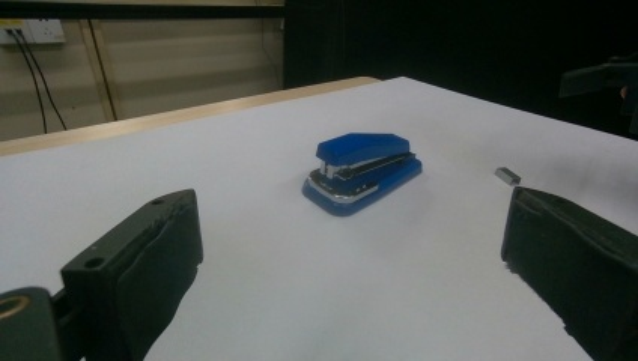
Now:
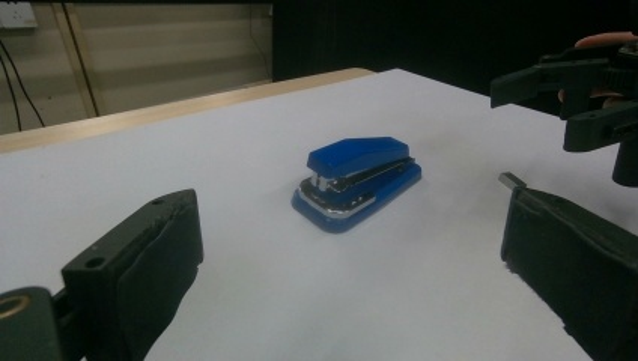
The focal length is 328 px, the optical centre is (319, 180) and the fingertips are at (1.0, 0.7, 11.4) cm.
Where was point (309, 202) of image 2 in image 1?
[318, 189]
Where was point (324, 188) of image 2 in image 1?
[331, 176]
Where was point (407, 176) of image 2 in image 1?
[408, 169]
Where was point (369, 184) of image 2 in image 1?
[373, 174]
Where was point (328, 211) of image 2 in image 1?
[335, 196]
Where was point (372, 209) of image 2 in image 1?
[376, 197]
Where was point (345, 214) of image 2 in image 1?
[350, 199]
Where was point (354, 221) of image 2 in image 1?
[359, 207]
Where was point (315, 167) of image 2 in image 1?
[323, 156]
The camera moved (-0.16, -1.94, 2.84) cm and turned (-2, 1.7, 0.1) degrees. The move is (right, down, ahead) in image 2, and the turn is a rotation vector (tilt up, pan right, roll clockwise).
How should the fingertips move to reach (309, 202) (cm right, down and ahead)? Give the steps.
Same point in image 1: (318, 189)
Lens distortion: small
With the camera's turn undone = (318, 189) rotated by (2, -1.7, -0.1) degrees = (308, 178)
Disparity in y = 178 - 202 = -24 px
Pixels from centre = 178 - 180 = -2 px
Depth = (focal length * move down - pixels from centre * move ahead) / disparity = (328 * (-1.94) - (-2) * 2.84) / (-24) = (-636.32 - (-5.68)) / (-24) = -630.64 / (-24) = 26.3 cm
Right of the camera = (x - centre x) * depth / focal length = (309 - 319) * 26.3 / 328 = -0.8 cm
Down from the camera = (y - centre y) * depth / focal length = (202 - 180) * 26.3 / 328 = 1.8 cm
Offset = (right, down, depth) - fingertips = (-0.8, 1.8, 26.3) - (1.0, 0.7, 11.4) = (-1.8, 1.1, 14.9) cm
Between the fingers? no
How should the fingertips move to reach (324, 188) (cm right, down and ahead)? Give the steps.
Same point in image 1: (331, 176)
Lens distortion: small
With the camera's turn undone = (331, 176) rotated by (2, -1.7, -0.1) degrees = (321, 165)
Disparity in y = 165 - 188 = -23 px
Pixels from centre = 165 - 180 = -15 px
Depth = (focal length * move down - pixels from centre * move ahead) / disparity = (328 * (-1.94) - (-15) * 2.84) / (-23) = (-636.32 - (-42.6)) / (-23) = -593.72 / (-23) = 25.8 cm
Right of the camera = (x - centre x) * depth / focal length = (324 - 319) * 25.8 / 328 = 0.4 cm
Down from the camera = (y - centre y) * depth / focal length = (188 - 180) * 25.8 / 328 = 0.6 cm
Offset = (right, down, depth) - fingertips = (0.4, 0.6, 25.8) - (1.0, 0.7, 11.4) = (-0.6, -0.1, 14.4) cm
Between the fingers? no
